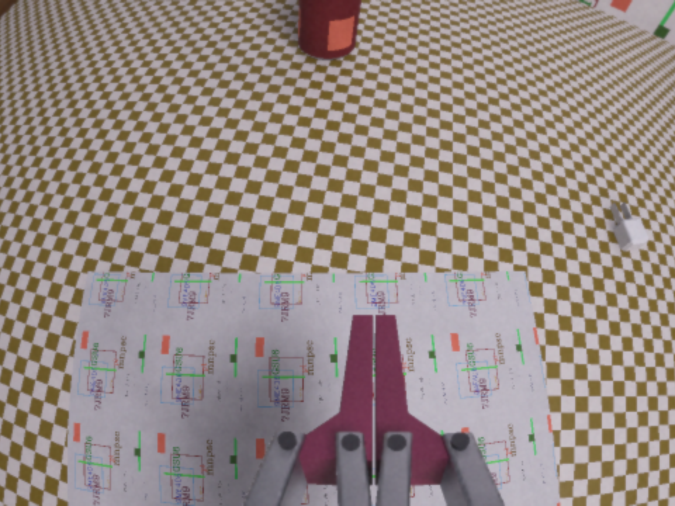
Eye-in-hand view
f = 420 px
Between the spot at pixel 194,505 and the plug near 629,229, the distance is 35.0 cm.
The Euclidean distance from the spot at pixel 549,343 to the spot at pixel 476,68 measures 26.5 cm.
The z-distance from the camera to the plug near 629,229 is 26.5 cm.
From the viewpoint, the spot at pixel 476,68 is farther than the spot at pixel 0,250 by approximately 10.7 cm.
